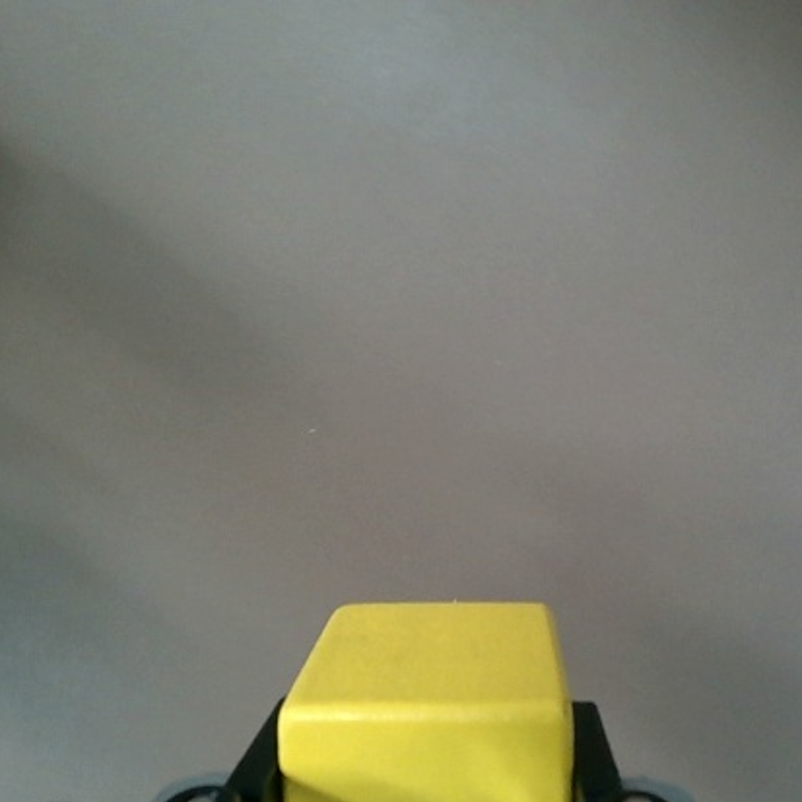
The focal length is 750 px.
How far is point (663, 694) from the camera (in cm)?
43.9
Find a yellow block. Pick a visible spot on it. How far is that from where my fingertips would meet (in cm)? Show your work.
Where the fingertips would meet: pixel (442, 742), depth: about 16.4 cm
Yellow block: pixel (424, 713), depth: about 12.4 cm
Forward = object depth - fingertip depth = 12.4 - 16.4 = -4.0 cm
Right of the fingertips: about 0.0 cm
Down from the fingertips: about -1.9 cm
Distance = sqrt(forward^2 + right^2 + down^2) = sqrt((-4.0)^2 + 0.0^2 + (-1.9)^2) = 4.4 cm
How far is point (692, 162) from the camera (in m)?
0.370
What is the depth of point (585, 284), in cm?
39.1
